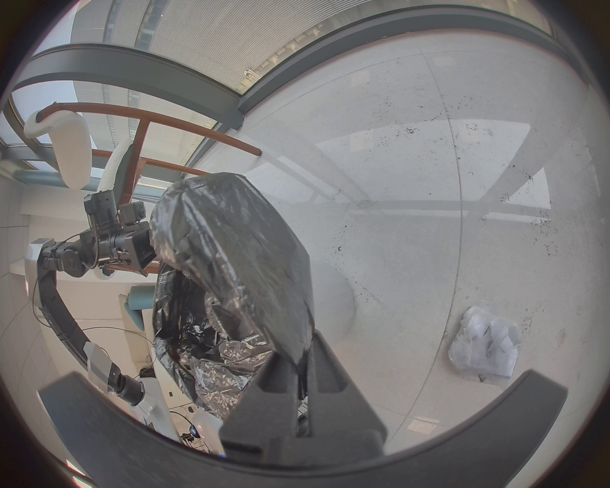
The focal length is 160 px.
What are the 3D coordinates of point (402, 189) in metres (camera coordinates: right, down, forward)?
(0.170, -0.100, 0.254)

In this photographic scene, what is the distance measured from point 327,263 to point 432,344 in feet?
0.82

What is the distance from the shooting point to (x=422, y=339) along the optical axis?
21.4cm

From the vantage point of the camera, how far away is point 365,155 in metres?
0.30

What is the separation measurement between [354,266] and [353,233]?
65 millimetres

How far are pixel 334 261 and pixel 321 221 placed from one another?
93mm

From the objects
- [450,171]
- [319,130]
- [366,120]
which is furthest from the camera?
[319,130]

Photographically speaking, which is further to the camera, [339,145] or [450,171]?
[339,145]

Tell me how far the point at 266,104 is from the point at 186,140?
967 millimetres

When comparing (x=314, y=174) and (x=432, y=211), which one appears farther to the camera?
(x=314, y=174)

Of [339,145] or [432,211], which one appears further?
[339,145]

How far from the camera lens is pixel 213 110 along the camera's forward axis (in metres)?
0.55

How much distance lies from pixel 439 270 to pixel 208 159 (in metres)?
1.32

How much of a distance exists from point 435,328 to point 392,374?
120mm

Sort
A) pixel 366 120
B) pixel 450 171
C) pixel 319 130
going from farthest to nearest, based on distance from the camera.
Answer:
pixel 319 130
pixel 366 120
pixel 450 171

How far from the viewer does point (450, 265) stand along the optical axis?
0.657ft

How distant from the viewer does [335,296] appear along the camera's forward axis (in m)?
0.32

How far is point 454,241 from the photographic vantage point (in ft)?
0.65

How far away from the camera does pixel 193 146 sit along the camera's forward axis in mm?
1103

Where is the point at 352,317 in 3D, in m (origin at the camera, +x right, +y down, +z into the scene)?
(0.091, 0.138, 0.296)

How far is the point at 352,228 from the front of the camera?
1.024 feet

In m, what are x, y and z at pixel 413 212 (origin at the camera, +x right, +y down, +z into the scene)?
(0.181, -0.057, 0.242)

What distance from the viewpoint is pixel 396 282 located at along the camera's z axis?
0.25 m
